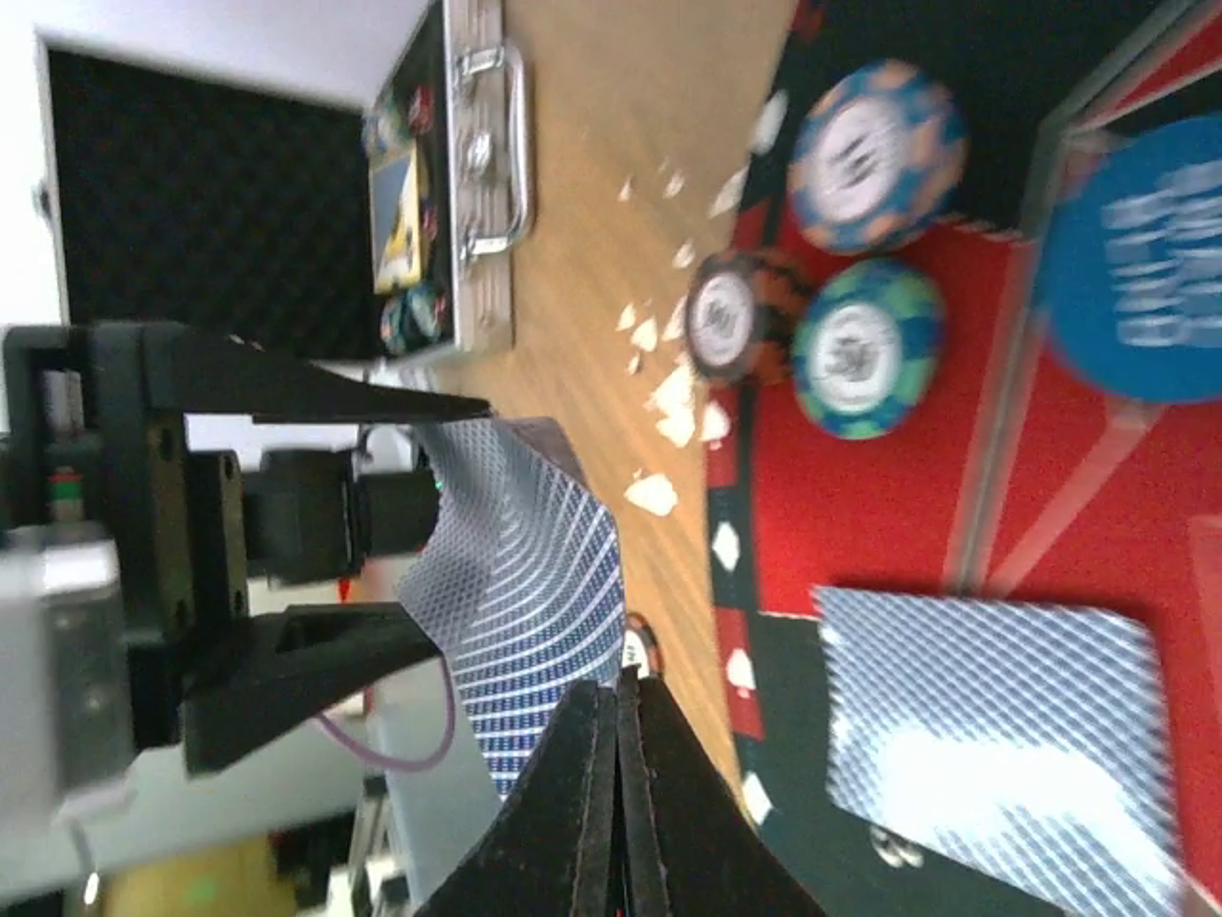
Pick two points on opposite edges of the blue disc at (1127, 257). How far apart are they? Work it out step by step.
Actual size ≈ 4.7 cm
Endpoints: (1127, 140), (1127, 398)
Apparent size = 398 - 140 = 258 px
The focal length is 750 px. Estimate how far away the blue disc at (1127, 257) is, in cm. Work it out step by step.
Depth = focal length · actual size / apparent size = 750 · 4.7 / 258 = 13.7 cm
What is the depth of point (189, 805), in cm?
129.0
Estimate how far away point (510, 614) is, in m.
0.155
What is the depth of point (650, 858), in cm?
5.9
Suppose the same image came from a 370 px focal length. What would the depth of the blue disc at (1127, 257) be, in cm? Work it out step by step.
Depth = focal length · actual size / apparent size = 370 · 4.7 / 258 = 6.7 cm
